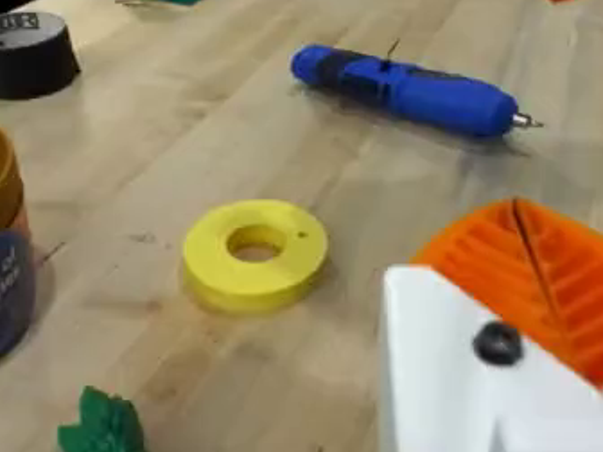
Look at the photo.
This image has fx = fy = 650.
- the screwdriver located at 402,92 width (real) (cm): 4.5
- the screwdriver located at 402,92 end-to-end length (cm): 22.7
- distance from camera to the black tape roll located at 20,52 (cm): 55.2
